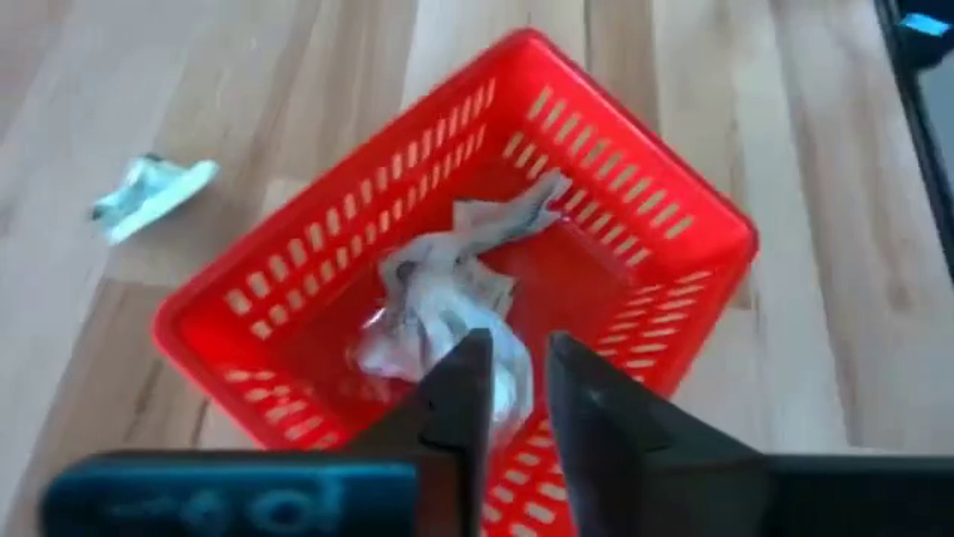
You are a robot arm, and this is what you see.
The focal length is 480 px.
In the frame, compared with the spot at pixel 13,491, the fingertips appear higher.
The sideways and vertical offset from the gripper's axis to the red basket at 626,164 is 4.5 cm right and 3.2 cm up.
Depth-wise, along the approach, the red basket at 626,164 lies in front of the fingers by 8.8 cm.
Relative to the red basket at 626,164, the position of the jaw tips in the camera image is lower.
